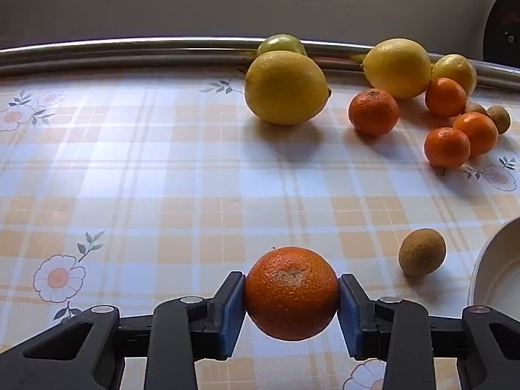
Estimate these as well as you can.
(1) Does the lemon at <286, 88> measure less than 15 cm from side to side? Reply YES or NO.
Solution: YES
(2) I'd like the distance from the camera to the greenish-yellow fruit at <283, 41>. I need it in cm. Digits only.
Solution: 32.6
(3) Between the orange at <292, 288> and the lemon at <286, 88>, which is further from where the shot was taken?
Solution: lemon
